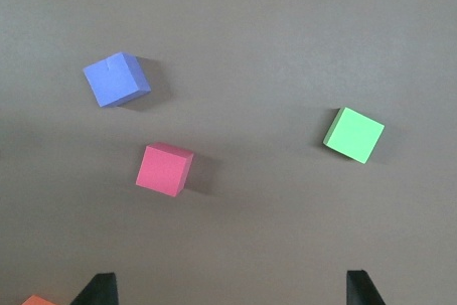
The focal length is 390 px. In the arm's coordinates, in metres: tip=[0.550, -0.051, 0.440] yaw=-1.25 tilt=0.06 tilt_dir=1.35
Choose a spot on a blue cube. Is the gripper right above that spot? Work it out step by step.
Blue cube: pixel (117, 78)
Spot straight below the gripper: (265, 148)
Gap right in the image ≈ -0.204 m
Gap up in the image ≈ 0.110 m
Image right, in the arm's axes = (cos(yaw), sin(yaw)) = (cos(-1.25), sin(-1.25)) = (0.315, -0.949)
Image up, in the arm's axes = (-sin(yaw), cos(yaw)) = (0.949, 0.315)
Move = gap right · image right + gap up · image up = -0.204 · (0.315, -0.949) + 0.110 · (0.949, 0.315) = (0.040, 0.228) m
New position = tip + move = (0.550, -0.051) + (0.040, 0.228) = (0.590, 0.177) m
Distance to move = √(0.040² + 0.228²) = 0.231 m
Lined up (within 0.02 m)? 0.231 ≥ 0.02, so no
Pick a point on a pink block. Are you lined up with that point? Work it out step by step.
Pink block: pixel (166, 165)
Spot straight below the gripper: (265, 148)
Gap right in the image ≈ -0.139 m
Gap up in the image ≈ -0.015 m
Image right, in the arm's axes = (cos(yaw), sin(yaw)) = (cos(-1.25), sin(-1.25)) = (0.315, -0.949)
Image up, in the arm's axes = (-sin(yaw), cos(yaw)) = (0.949, 0.315)
Move = gap right · image right + gap up · image up = -0.139 · (0.315, -0.949) + (-0.015) · (0.949, 0.315) = (-0.058, 0.127) m
New position = tip + move = (0.550, -0.051) + (-0.058, 0.127) = (0.492, 0.076) m
Distance to move = √((-0.058)² + 0.127²) = 0.140 m
Lined up (within 0.02 m)? 0.140 ≥ 0.02, so no
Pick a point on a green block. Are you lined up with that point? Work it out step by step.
Green block: pixel (353, 133)
Spot straight below the gripper: (265, 148)
Gap right in the image ≈ 0.126 m
Gap up in the image ≈ 0.027 m
Image right, in the arm's axes = (cos(yaw), sin(yaw)) = (cos(-1.25), sin(-1.25)) = (0.315, -0.949)
Image up, in the arm's axes = (-sin(yaw), cos(yaw)) = (0.949, 0.315)
Move = gap right · image right + gap up · image up = 0.126 · (0.315, -0.949) + 0.027 · (0.949, 0.315) = (0.065, -0.111) m
New position = tip + move = (0.550, -0.051) + (0.065, -0.111) = (0.615, -0.162) m
Distance to move = √(0.065² + (-0.111)²) = 0.129 m
Lined up (within 0.02 m)? 0.129 ≥ 0.02, so no
